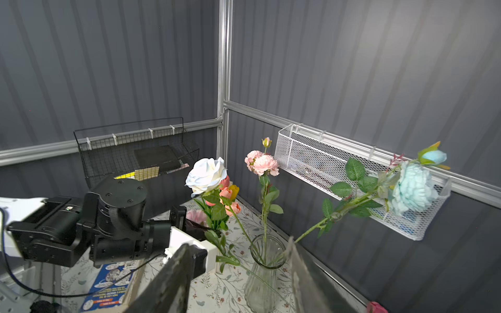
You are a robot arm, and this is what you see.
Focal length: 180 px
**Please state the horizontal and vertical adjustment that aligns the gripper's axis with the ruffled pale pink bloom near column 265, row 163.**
5.9 cm to the right, 16.0 cm down

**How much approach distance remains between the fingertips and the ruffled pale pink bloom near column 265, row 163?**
37.4 cm

